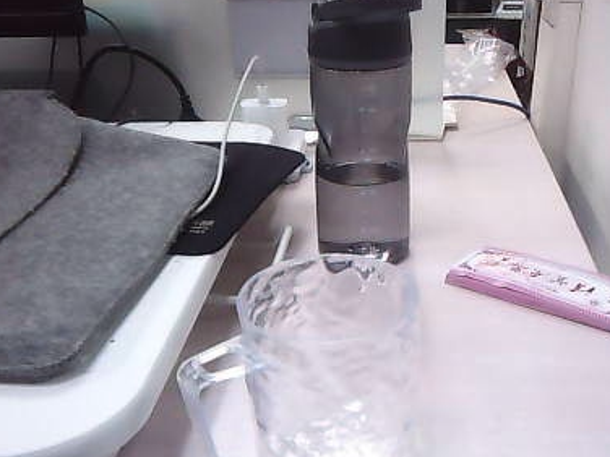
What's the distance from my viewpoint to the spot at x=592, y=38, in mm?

716 mm

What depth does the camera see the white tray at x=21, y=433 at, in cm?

30.1 cm

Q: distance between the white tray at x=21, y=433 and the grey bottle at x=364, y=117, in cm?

29.4 cm

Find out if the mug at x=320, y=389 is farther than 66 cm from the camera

No

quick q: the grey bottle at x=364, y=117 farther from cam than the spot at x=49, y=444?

Yes

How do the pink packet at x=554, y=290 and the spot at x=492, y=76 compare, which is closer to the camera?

The pink packet at x=554, y=290

